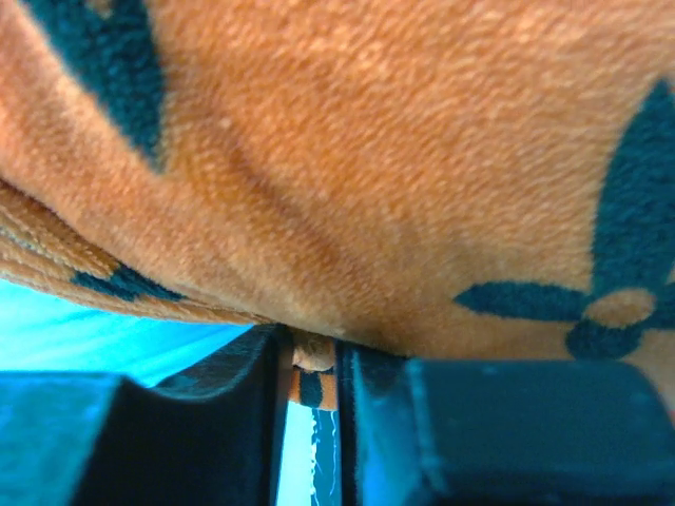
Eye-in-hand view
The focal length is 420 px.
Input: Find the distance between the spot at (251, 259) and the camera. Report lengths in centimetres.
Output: 9.5 centimetres.
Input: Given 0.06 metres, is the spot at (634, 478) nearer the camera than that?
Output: Yes.
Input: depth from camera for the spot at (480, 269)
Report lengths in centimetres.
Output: 9.2 centimetres.
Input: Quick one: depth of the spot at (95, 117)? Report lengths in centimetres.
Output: 7.9 centimetres.
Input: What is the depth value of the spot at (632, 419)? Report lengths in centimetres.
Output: 3.2 centimetres.
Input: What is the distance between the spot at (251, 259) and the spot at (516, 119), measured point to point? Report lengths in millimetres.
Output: 61 millimetres.
